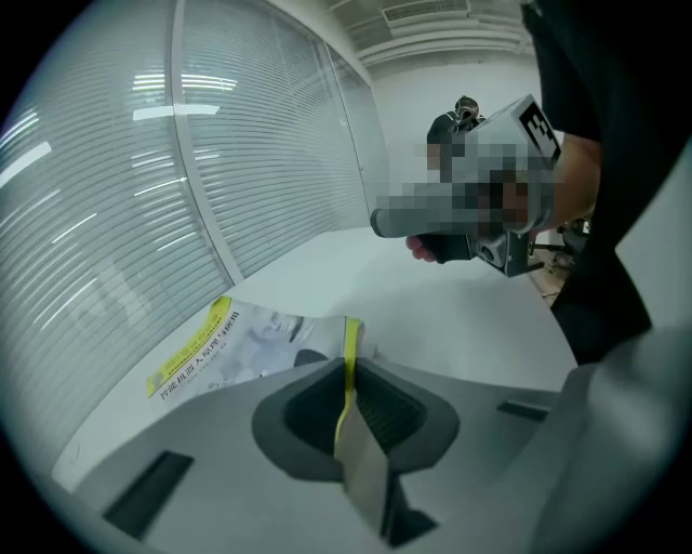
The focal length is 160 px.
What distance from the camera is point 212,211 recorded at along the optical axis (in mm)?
333

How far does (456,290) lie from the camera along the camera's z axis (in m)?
0.200

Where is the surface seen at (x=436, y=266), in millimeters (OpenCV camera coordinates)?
(158, -15, 269)

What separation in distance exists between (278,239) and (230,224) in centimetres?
17.5

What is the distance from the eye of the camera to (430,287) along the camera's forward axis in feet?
0.726

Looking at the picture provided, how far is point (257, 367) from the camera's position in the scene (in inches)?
5.29

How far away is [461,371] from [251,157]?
68.3 cm

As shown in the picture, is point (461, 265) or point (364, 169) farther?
point (364, 169)

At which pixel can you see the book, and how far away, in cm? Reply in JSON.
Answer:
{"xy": [234, 340], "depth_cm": 16.8}

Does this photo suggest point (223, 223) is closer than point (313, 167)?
Yes

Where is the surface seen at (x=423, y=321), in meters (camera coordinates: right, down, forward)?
(0.085, 0.053, 0.170)

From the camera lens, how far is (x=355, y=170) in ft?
3.329

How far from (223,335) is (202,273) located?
0.912ft

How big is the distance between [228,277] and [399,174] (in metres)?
2.019

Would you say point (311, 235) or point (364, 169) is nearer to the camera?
point (311, 235)

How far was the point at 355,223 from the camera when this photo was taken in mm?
1054

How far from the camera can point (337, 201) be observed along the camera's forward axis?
2.822 ft

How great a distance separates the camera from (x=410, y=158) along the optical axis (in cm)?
160.5
